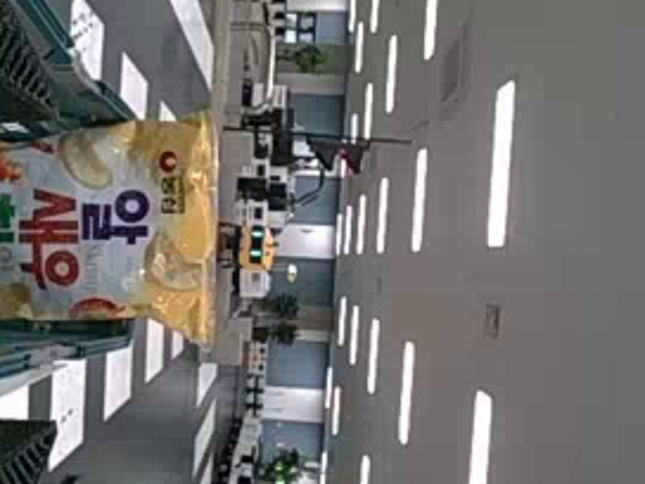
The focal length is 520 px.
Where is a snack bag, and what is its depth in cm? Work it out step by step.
Pixel: (79, 209)
Edges: (78, 131), (78, 319)
Size in the image = 319 - 131 = 188 px
Real size ≈ 15.1 cm
Depth = focal length * real size / size in the image = 520 * 15.1 / 188 = 41.8 cm
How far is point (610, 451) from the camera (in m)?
2.499
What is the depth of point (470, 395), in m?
4.324
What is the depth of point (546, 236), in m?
3.274
